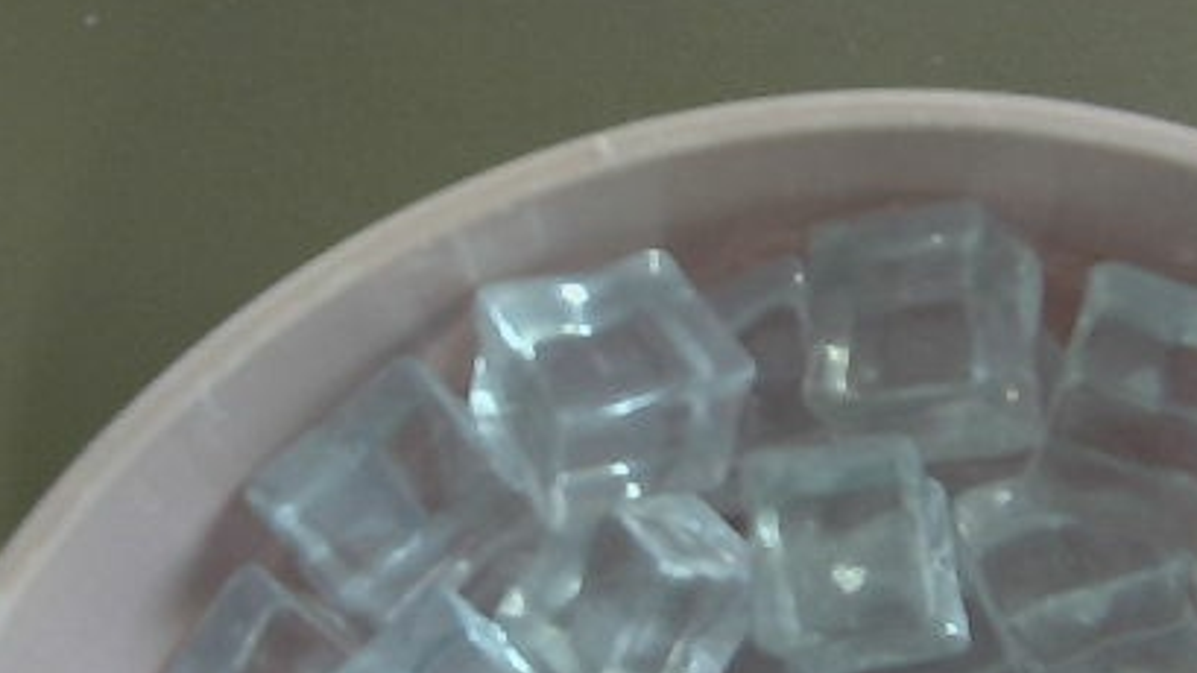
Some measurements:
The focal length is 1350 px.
Prompt: How wide is the ice at (x=610, y=381) from the gripper's point of view?
Response: 0.031 metres

Prompt: Where along the depth axis is the ice at (x=610, y=381), counting from the camera?
Response: 0.151 metres

